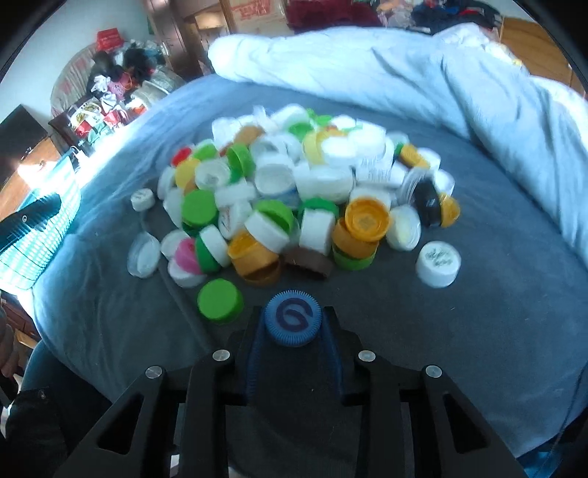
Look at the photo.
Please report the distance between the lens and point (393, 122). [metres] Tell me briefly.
Point (393, 122) is at a depth of 0.264m.
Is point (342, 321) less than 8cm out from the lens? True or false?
false
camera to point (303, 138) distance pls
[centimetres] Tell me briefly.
Looking through the camera, point (303, 138) is about 17.5cm away.
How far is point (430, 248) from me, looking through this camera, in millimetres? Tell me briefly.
The estimated depth of point (430, 248) from the camera is 126mm.
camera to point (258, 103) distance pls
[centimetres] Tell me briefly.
Point (258, 103) is at a depth of 39.1cm.
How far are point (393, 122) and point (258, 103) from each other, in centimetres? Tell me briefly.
Straight-line distance, point (393, 122) to point (258, 103): 28.0cm.
